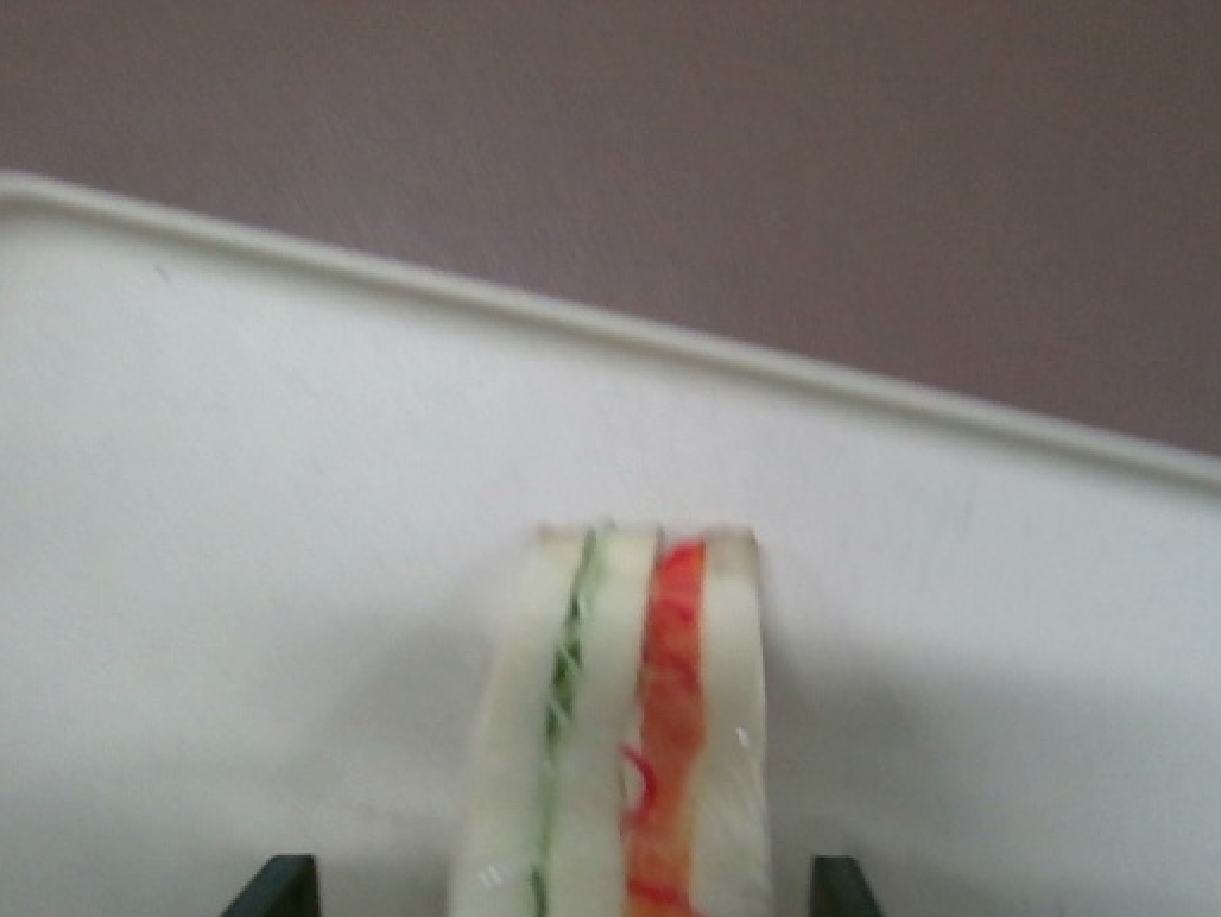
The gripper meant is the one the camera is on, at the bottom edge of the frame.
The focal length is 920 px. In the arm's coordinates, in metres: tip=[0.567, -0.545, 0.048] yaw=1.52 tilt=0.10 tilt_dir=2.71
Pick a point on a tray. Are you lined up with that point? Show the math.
Tray: at (184, 523)
Spot straight below the gripper: (572, 877)
Gap right in the picture: about -0.083 m
Gap up in the picture: about 0.063 m
Picture right, in the arm's axes = (cos(yaw), sin(yaw)) = (cos(1.52), sin(1.52)) = (0.051, 0.999)
Picture up, in the arm's axes = (-sin(yaw), cos(yaw)) = (-0.999, 0.051)
Move = gap right * picture right + gap up * picture up = -0.083 * (0.051, 0.999) + 0.063 * (-0.999, 0.051) = (-0.067, -0.080) m
Goal = tip + move = (0.567, -0.545) + (-0.067, -0.080) = (0.500, -0.625) m
Distance to move = sqrt((-0.067)^2 + (-0.080)^2) = 0.104 m
Lined up (within 0.02 m)? 0.104 >= 0.02, so no
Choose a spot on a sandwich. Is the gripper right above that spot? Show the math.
Sandwich: at (614, 832)
Spot straight below the gripper: (572, 877)
Gap right in the picture: about 0.007 m
Gap up in the picture: about 0.012 m
Picture right, in the arm's axes = (cos(yaw), sin(yaw)) = (cos(1.52), sin(1.52)) = (0.051, 0.999)
Picture up, in the arm's axes = (-sin(yaw), cos(yaw)) = (-0.999, 0.051)
Move = gap right * picture right + gap up * picture up = 0.007 * (0.051, 0.999) + 0.012 * (-0.999, 0.051) = (-0.012, 0.008) m
Goal = tip + move = (0.567, -0.545) + (-0.012, 0.008) = (0.555, -0.537) m
Distance to move = sqrt((-0.012)^2 + 0.008^2) = 0.014 m
Lined up (within 0.02 m)? 0.014 < 0.02, so yes
